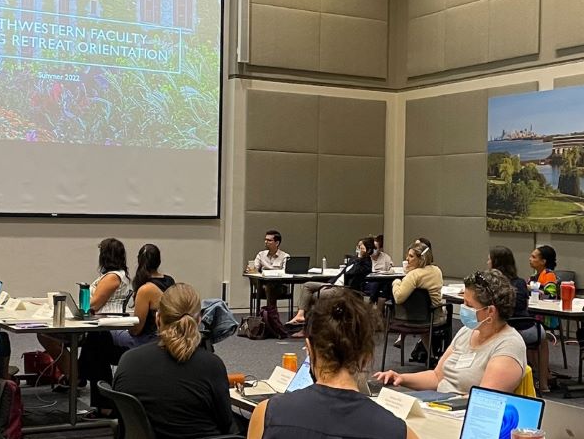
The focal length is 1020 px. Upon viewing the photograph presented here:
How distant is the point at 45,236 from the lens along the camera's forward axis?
12680mm

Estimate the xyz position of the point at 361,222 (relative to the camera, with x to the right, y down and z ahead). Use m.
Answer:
(1.01, 0.05, 14.72)

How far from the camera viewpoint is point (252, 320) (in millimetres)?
12073

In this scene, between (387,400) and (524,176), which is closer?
(387,400)

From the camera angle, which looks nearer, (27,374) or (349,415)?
(349,415)

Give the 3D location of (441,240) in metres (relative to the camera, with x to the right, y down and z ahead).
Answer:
(2.05, 0.29, 13.79)

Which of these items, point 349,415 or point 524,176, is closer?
point 349,415

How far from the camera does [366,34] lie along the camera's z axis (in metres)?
14.6

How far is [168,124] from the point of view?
13.4 metres

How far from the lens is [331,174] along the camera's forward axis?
47.4 ft

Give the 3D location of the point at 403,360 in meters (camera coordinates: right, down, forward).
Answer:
(1.00, 1.26, 9.06)

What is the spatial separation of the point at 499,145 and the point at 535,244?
4.59ft

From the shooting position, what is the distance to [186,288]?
3.91m

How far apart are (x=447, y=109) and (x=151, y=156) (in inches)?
157

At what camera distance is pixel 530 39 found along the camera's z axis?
12202 millimetres

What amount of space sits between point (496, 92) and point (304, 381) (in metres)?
9.84

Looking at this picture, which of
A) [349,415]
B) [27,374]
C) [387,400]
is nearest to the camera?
[349,415]

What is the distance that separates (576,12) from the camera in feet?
37.9

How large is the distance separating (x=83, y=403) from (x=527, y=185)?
6.76 meters

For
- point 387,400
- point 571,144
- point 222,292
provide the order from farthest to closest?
point 222,292 > point 571,144 > point 387,400

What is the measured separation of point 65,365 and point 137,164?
562 centimetres

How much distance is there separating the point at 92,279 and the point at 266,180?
2717 millimetres

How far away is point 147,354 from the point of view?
12.3 ft
